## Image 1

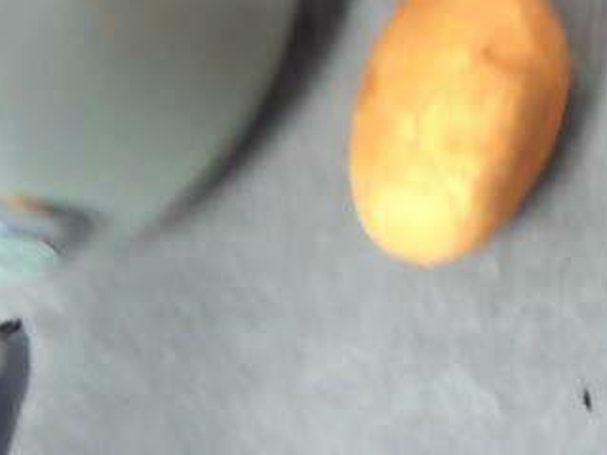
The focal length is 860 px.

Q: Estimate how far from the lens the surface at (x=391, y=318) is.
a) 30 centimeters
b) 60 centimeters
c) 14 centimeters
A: a) 30 centimeters
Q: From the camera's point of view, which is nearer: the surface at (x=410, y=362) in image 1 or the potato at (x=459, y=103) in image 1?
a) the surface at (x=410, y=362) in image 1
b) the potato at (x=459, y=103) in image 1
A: b) the potato at (x=459, y=103) in image 1
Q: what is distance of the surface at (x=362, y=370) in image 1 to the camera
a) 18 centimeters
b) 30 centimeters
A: b) 30 centimeters
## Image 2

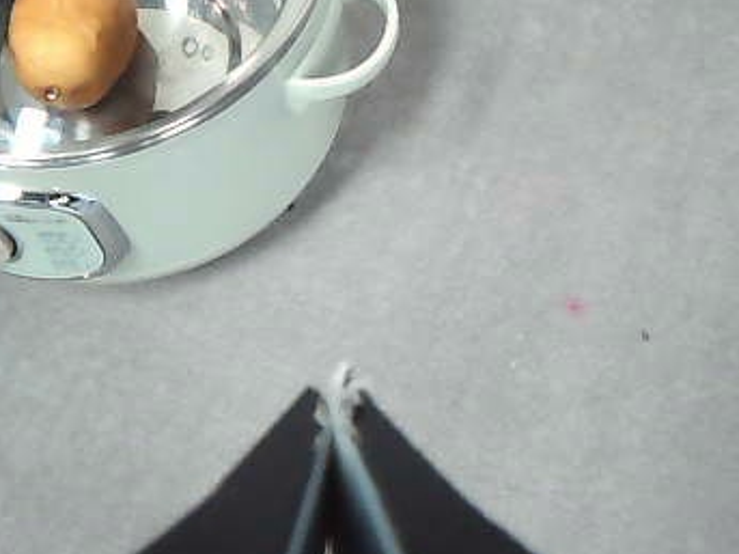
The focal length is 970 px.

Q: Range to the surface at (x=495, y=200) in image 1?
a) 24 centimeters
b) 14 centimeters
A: a) 24 centimeters
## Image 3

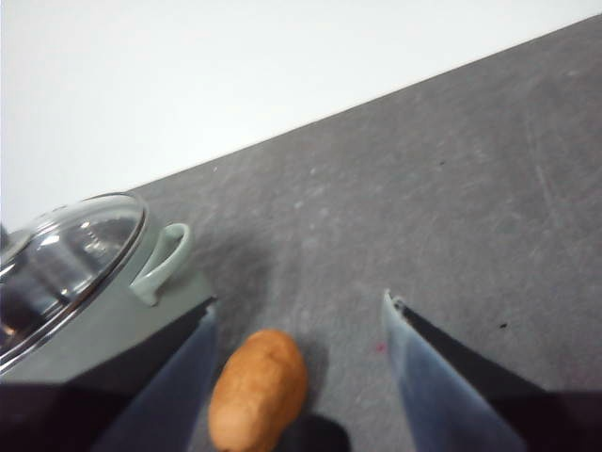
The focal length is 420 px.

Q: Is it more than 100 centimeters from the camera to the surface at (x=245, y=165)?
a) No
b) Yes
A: a) No
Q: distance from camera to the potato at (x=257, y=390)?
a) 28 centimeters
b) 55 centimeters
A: a) 28 centimeters
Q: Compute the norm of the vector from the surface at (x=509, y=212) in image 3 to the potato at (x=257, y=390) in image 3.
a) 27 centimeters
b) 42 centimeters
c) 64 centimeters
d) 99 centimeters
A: a) 27 centimeters
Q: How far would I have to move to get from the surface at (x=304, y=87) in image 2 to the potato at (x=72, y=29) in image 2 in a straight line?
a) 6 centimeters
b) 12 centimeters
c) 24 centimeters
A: b) 12 centimeters
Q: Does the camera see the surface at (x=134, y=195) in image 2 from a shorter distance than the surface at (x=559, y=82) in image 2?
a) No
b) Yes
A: b) Yes
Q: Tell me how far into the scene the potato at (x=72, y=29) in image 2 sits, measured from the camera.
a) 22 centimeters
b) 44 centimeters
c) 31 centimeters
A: b) 44 centimeters
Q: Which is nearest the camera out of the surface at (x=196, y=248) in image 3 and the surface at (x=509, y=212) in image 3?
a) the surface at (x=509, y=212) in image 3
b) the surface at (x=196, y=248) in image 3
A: a) the surface at (x=509, y=212) in image 3
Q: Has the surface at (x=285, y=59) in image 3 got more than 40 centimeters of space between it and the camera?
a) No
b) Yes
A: b) Yes
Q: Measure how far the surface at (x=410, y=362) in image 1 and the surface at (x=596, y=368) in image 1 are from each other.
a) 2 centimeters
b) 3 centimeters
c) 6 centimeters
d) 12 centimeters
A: c) 6 centimeters
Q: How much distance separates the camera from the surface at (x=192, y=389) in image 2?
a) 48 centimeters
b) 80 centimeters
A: a) 48 centimeters
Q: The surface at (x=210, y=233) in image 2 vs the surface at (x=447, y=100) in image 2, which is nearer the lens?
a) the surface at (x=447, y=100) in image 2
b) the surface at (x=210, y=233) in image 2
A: b) the surface at (x=210, y=233) in image 2
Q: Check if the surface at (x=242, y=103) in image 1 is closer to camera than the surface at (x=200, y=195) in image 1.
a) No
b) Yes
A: b) Yes
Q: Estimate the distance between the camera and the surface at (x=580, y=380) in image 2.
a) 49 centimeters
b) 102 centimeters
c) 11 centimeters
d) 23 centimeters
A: a) 49 centimeters
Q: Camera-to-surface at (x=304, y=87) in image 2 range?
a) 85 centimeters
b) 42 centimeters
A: b) 42 centimeters
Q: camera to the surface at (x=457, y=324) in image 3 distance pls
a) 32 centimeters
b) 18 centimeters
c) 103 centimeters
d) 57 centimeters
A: a) 32 centimeters
